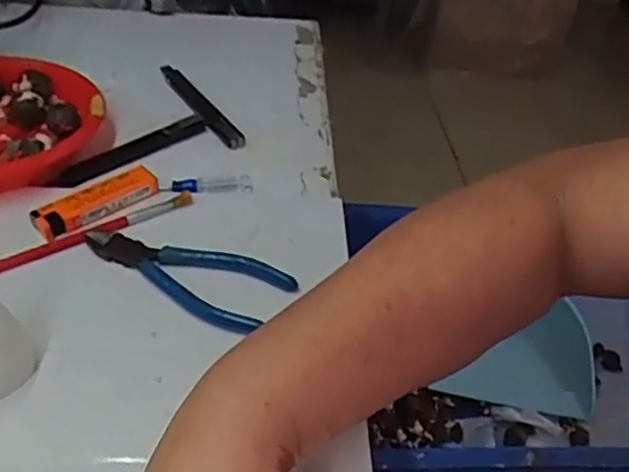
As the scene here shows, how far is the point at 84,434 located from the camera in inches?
12.03

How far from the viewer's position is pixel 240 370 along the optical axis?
8.80 inches

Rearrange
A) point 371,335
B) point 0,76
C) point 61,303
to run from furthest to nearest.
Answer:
1. point 0,76
2. point 61,303
3. point 371,335

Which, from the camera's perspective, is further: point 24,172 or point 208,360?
point 24,172

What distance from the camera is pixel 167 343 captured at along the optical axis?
0.346 metres

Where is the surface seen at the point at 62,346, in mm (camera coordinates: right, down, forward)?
(-131, 57, 339)

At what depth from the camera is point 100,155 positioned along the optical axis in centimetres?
47.9

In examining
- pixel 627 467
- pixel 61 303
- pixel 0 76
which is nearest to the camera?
pixel 61 303

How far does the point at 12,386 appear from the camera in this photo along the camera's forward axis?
0.315 metres

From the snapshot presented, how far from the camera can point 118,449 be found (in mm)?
299

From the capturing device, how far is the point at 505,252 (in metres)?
0.277

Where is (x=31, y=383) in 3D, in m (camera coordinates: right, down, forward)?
(-0.139, 0.072, 0.321)

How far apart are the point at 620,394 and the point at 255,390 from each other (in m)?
0.765

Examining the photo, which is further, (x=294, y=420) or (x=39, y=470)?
(x=39, y=470)

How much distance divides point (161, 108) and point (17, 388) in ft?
0.874

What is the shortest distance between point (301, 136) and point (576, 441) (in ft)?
1.683

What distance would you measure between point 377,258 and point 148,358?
0.472ft

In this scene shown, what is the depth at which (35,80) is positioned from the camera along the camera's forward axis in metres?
0.489

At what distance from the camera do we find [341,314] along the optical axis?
244mm

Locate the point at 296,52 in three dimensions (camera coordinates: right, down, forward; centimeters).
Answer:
(-1.7, -16.9, 60.2)

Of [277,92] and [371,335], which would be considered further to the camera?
[277,92]

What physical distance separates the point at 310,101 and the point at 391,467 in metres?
0.347

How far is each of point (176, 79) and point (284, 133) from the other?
4.42 inches
